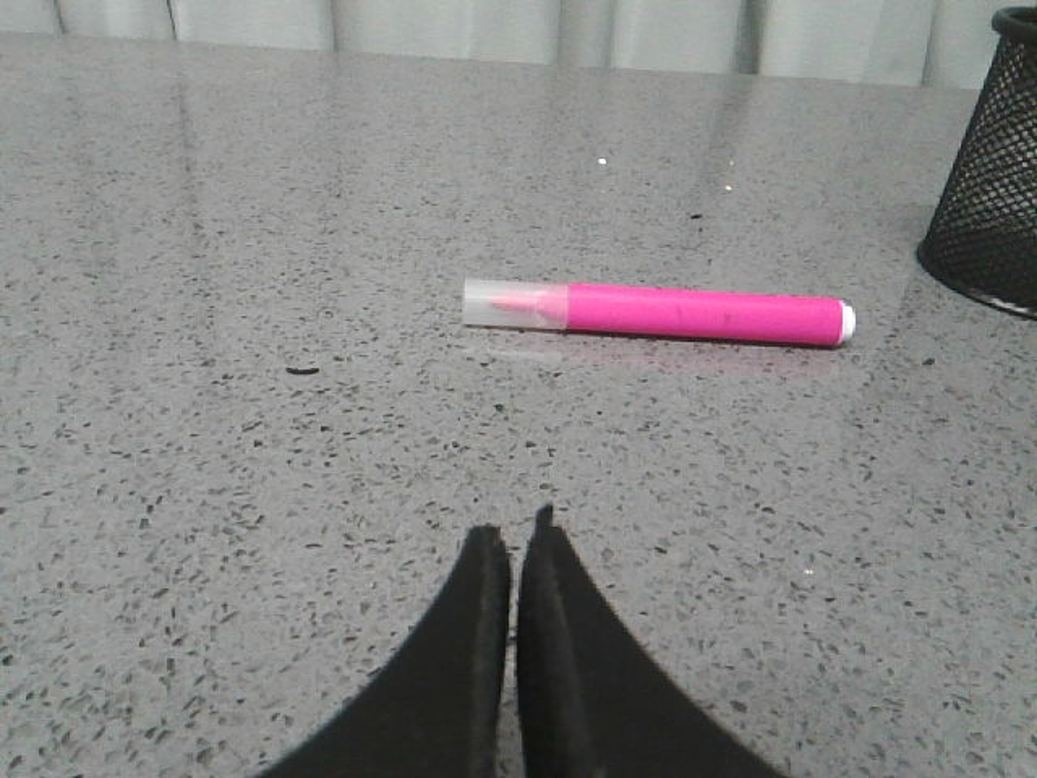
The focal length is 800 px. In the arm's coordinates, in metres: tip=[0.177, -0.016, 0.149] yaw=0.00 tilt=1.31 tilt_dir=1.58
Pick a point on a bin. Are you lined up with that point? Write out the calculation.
Bin: pixel (987, 179)
Where the gripper would land if lowered vertically: (509, 762)
Error right in the picture ≈ 0.170 m
Error up in the picture ≈ 0.201 m
Picture right, in the arm's axes = (cos(yaw), sin(yaw)) = (cos(0.00), sin(0.00)) = (1.000, 0.000)
Picture up, in the arm's axes = (-sin(yaw), cos(yaw)) = (0.000, 1.000)
Move = error right · picture right + error up · picture up = 0.170 · (1.000, 0.000) + 0.201 · (0.000, 1.000) = (0.170, 0.201) m
Goal = tip + move = (0.177, -0.016) + (0.170, 0.201) = (0.347, 0.185) m
Distance to move = √(0.170² + 0.201²) = 0.263 m
Lined up (within 0.02 m)? 0.263 ≥ 0.02, so no
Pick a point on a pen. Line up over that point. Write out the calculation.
Pen: pixel (657, 308)
Where the gripper would land if lowered vertically: (509, 762)
Error right in the picture ≈ 0.046 m
Error up in the picture ≈ 0.148 m
Picture right, in the arm's axes = (cos(yaw), sin(yaw)) = (cos(0.00), sin(0.00)) = (1.000, 0.000)
Picture up, in the arm's axes = (-sin(yaw), cos(yaw)) = (0.000, 1.000)
Move = error right · picture right + error up · picture up = 0.046 · (1.000, 0.000) + 0.148 · (0.000, 1.000) = (0.046, 0.148) m
Goal = tip + move = (0.177, -0.016) + (0.046, 0.148) = (0.223, 0.132) m
Distance to move = √(0.046² + 0.148²) = 0.155 m
Lined up before moving (within 0.02 m)? 0.155 ≥ 0.02, so no
